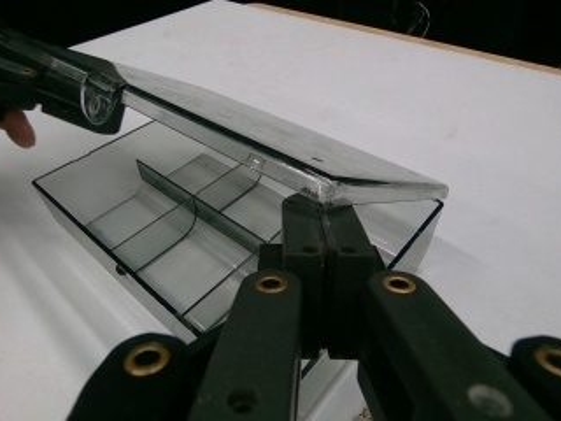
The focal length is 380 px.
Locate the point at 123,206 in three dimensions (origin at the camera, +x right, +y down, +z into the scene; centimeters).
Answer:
(-10.5, -0.3, 25.4)

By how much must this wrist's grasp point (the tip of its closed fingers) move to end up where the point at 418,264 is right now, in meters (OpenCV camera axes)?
(0.064, 0.022, 0.090)

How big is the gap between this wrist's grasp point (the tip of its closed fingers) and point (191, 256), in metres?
0.123

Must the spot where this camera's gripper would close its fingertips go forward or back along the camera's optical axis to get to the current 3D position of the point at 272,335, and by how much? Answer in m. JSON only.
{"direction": "back", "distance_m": 0.055}

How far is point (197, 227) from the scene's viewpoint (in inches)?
9.25

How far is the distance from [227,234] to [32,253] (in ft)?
0.393

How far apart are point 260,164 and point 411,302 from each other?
52 millimetres

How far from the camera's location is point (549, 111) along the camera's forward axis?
1.061ft

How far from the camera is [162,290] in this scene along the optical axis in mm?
203

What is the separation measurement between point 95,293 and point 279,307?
174 millimetres

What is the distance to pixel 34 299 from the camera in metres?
0.203

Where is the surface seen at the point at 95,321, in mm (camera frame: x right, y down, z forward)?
(-93, 56, 192)

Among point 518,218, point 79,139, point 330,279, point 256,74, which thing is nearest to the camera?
point 330,279

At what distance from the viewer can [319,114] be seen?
0.334 m

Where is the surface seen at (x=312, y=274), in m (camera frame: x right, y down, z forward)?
(0.007, 0.013, 0.077)

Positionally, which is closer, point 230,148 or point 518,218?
point 230,148

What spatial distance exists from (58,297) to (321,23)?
46.2 centimetres

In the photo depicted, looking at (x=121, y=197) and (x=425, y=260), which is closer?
(x=425, y=260)

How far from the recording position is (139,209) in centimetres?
25.1

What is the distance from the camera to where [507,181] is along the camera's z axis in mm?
258

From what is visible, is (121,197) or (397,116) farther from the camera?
(397,116)

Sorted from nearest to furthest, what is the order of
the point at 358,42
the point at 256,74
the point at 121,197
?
the point at 121,197, the point at 256,74, the point at 358,42

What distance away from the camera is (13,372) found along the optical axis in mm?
175

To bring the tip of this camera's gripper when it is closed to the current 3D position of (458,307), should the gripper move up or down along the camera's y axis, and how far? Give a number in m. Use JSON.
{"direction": "down", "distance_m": 0.042}

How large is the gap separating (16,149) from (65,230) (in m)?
0.124

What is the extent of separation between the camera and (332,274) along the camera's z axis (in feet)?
0.252

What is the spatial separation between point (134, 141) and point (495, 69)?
36.1 cm
